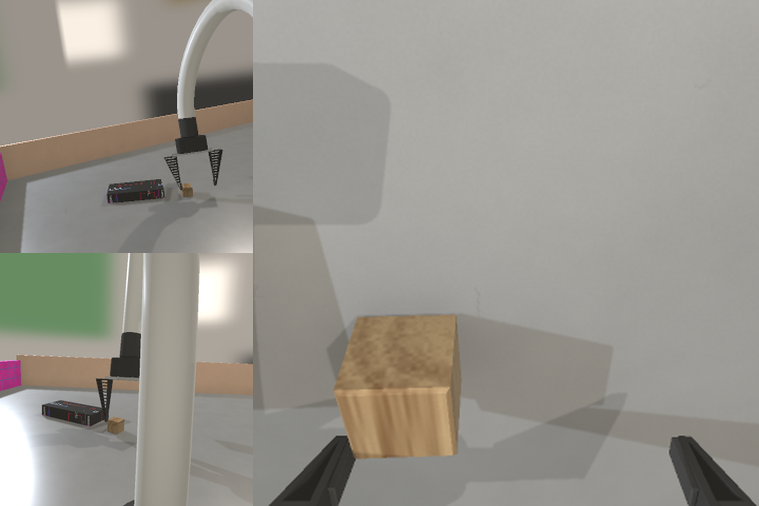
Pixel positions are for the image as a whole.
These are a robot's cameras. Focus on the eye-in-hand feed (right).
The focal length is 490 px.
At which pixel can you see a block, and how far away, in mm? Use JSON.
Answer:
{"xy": [401, 387], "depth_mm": 117}

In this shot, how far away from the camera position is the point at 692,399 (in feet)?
0.54

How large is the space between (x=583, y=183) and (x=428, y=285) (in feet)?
0.16

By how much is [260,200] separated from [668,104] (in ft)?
0.32

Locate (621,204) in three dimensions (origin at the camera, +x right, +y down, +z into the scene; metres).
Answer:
(0.029, -0.012, 0.120)

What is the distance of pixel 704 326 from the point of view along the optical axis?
0.14 m

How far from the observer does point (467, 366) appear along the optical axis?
15.2cm

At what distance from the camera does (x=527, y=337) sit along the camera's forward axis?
0.478ft

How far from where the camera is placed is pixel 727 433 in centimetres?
17.7

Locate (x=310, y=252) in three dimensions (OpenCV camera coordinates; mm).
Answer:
(-50, 0, 126)

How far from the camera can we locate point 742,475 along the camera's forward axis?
7.63 inches

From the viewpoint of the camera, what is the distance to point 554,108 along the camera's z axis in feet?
0.35

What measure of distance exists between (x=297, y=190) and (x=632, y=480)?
16.4 cm

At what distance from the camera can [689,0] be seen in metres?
0.09
